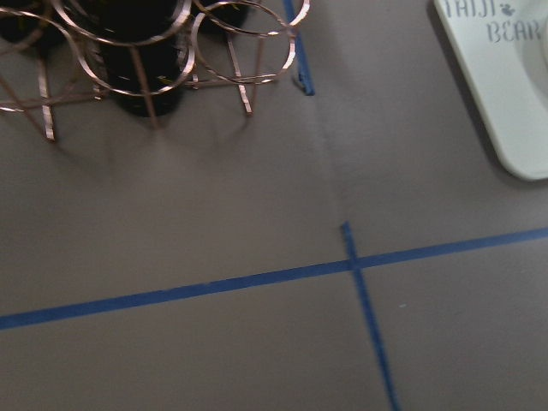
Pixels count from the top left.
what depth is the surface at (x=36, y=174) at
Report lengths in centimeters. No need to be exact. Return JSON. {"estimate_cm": 34}
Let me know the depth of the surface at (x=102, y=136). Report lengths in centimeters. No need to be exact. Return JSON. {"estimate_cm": 36}
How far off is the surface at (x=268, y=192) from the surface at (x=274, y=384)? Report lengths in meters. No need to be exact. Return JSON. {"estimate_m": 0.16}
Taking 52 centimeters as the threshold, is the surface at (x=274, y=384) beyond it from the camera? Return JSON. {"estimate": false}
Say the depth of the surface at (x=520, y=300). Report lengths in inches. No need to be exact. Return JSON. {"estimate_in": 15}
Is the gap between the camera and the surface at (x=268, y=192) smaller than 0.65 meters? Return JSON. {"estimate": true}
